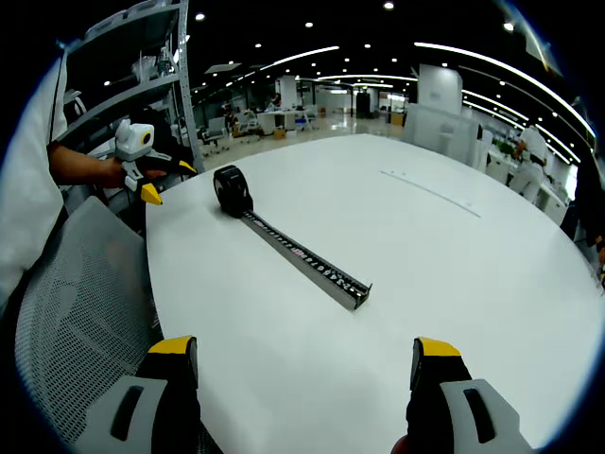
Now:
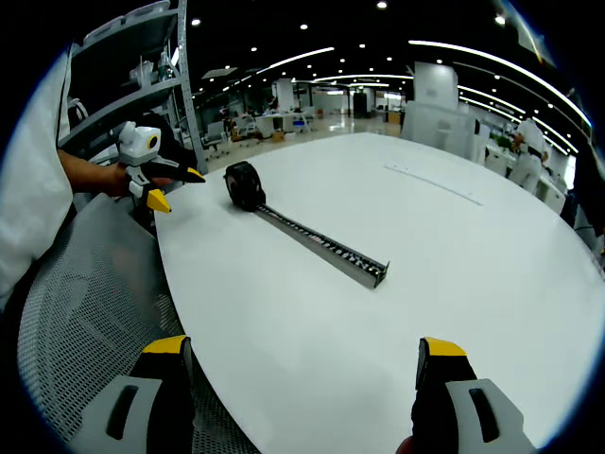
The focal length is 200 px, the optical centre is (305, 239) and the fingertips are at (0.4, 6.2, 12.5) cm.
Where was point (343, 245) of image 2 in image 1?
[326, 261]
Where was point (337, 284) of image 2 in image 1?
[315, 303]
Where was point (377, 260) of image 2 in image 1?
[359, 281]
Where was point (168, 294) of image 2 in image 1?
[152, 299]
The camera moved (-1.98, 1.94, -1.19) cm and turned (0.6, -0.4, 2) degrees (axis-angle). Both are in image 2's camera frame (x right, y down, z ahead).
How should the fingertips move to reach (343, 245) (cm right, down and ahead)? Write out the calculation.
Match in image 1: (326, 261)
Lens distortion: small
Without the rotation = (326, 261) rotated by (-0.6, 0.4, -2) degrees = (328, 262)
Shift in y = 262 - 245 = 17 px
Pixels from centre = 262 - 239 = 23 px
Depth = (focal length * move down - pixels from centre * move ahead) / shift = (200 * 1.94 - 23 * (-1.19)) / 17 = (388 - (-27.37)) / 17 = 415.37 / 17 = 24.4 cm
Right of the camera = (x - centre x) * depth / focal length = (343 - 305) * 24.4 / 200 = 4.6 cm
Down from the camera = (y - centre y) * depth / focal length = (245 - 239) * 24.4 / 200 = 0.7 cm
Offset = (right, down, depth) - fingertips = (4.6, 0.7, 24.4) - (0.4, 6.2, 12.5) = (4.2, -5.5, 11.9) cm
Between the fingers? no
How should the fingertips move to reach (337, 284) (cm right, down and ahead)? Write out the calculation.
Match in image 1: (315, 303)
Lens distortion: too large to triangulate
Estimated depth ≈ 20.5 cm
Right of the camera = (x - centre x) * depth / focal length = (337 - 305) * 20.5 / 200 = 3.3 cm
Down from the camera = (y - centre y) * depth / focal length = (284 - 239) * 20.5 / 200 = 4.6 cm
Offset = (right, down, depth) - fingertips = (3.3, 4.6, 20.5) - (0.4, 6.2, 12.5) = (2.9, -1.6, 8.0) cm
Between the fingers? no
